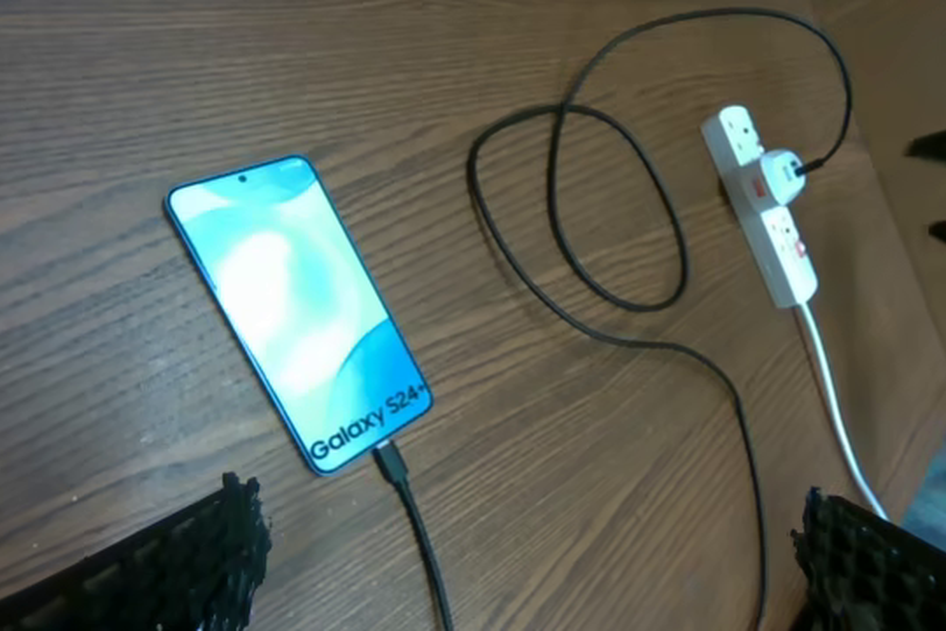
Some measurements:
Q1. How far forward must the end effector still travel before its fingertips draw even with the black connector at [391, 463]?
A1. That'd be 16.9cm.

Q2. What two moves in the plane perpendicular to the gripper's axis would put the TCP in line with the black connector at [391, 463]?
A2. Move the gripper 7.8cm left and 13.4cm down.

